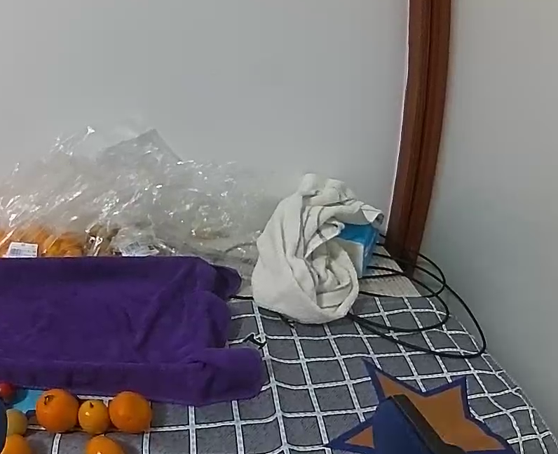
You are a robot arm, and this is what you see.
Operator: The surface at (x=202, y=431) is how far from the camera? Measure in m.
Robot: 0.360 m
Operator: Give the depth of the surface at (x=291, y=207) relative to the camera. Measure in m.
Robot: 0.585 m
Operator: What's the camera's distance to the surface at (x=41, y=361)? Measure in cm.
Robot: 36.4 cm
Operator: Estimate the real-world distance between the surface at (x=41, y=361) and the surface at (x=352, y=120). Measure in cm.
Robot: 59.4 cm
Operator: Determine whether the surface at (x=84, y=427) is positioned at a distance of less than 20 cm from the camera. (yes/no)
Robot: No
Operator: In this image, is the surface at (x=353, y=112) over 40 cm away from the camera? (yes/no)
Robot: Yes
